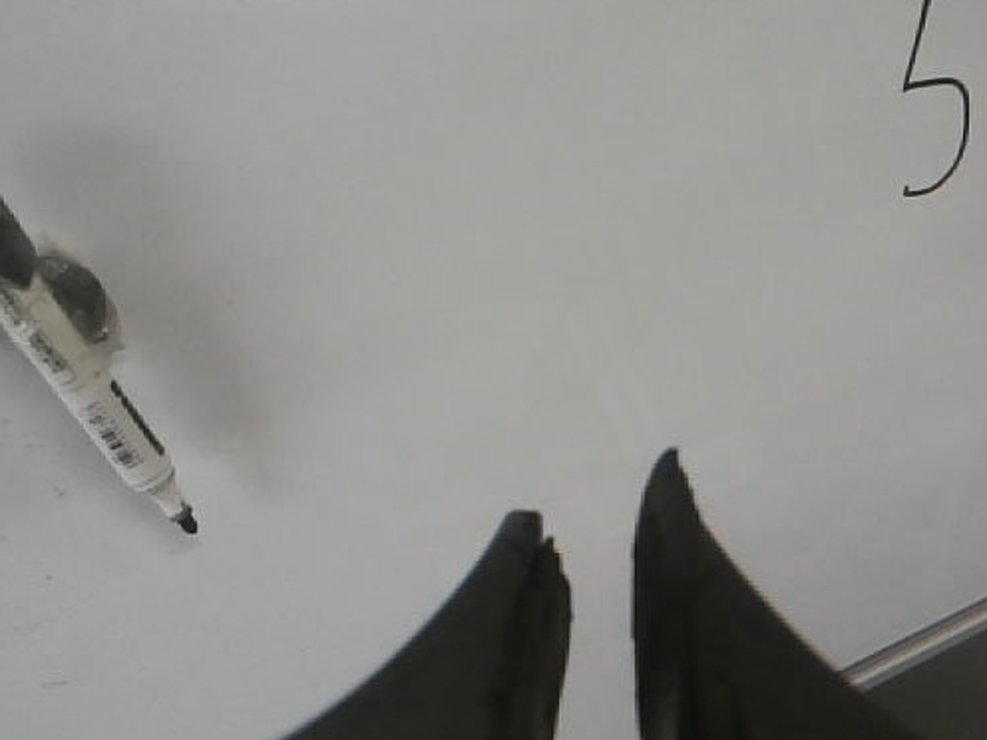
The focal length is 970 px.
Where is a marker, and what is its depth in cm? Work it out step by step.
Location: (48, 301)
Edges: (43, 375), (115, 316)
Span in pixels = sqrt((115 - 43)**2 + (375 - 316)**2) = 93 px
Actual span ~ 2.7 cm
Depth = focal length * actual span / span in pixels = 970 * 2.7 / 93 = 28.2 cm
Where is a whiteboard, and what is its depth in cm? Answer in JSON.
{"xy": [458, 229], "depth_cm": 33.6}
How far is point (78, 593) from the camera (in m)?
0.33
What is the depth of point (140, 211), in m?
0.30
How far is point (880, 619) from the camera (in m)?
0.47
